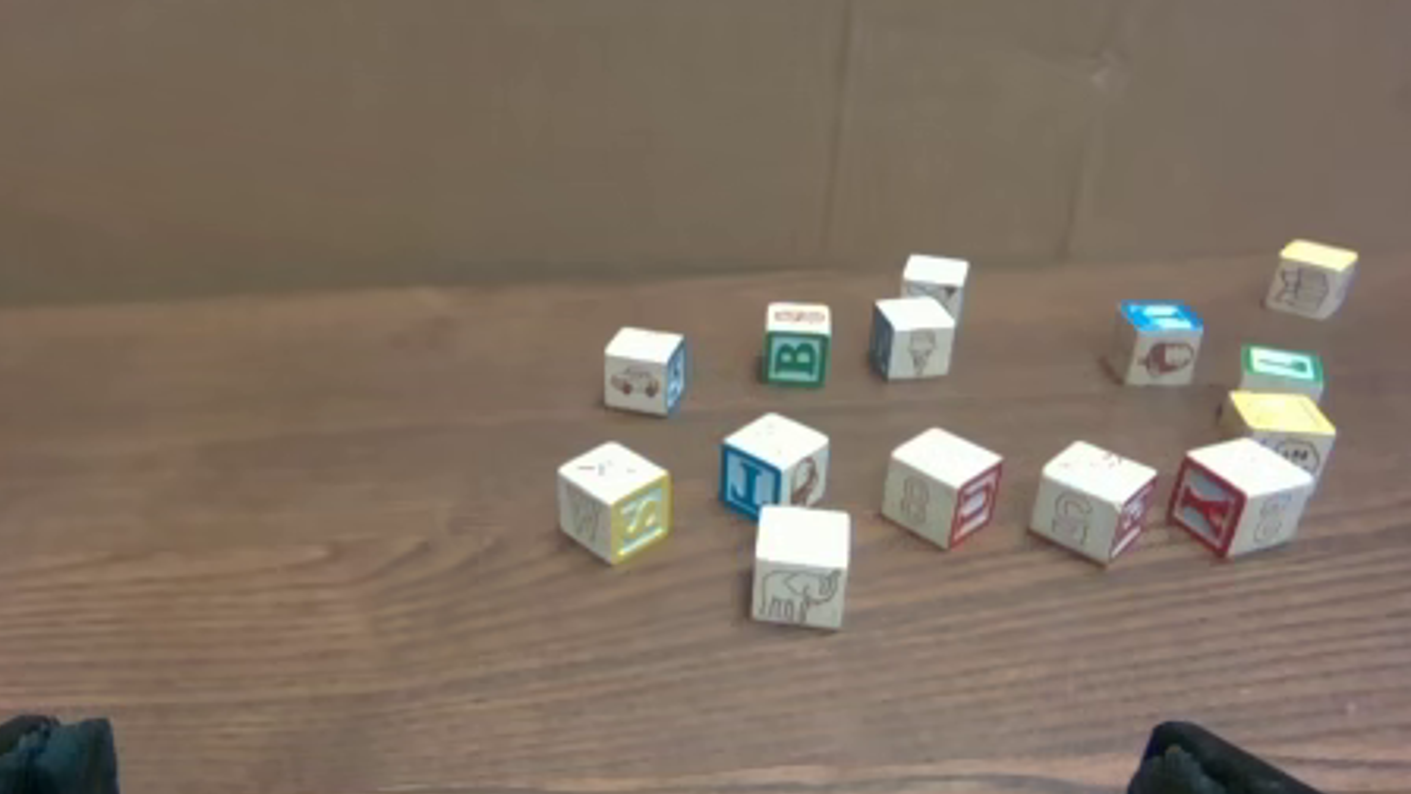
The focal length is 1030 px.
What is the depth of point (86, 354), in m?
0.56
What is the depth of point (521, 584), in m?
0.38
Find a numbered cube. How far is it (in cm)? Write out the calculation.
Pixel: (612, 480)
Endpoints: (614, 445), (614, 562)
Size in the image = 562 - 445 = 117 px
Actual size ~ 4.4 cm
Distance = focal length * actual size / size in the image = 1030 * 4.4 / 117 = 38.7 cm
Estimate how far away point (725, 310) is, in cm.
57.7
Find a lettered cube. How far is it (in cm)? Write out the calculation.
Pixel: (1094, 496)
Endpoints: (1039, 482), (1145, 522)
Size in the image = sqrt((1145 - 1039)**2 + (522 - 482)**2) = 113 px
Actual size ~ 4.0 cm
Distance = focal length * actual size / size in the image = 1030 * 4.0 / 113 = 36.5 cm
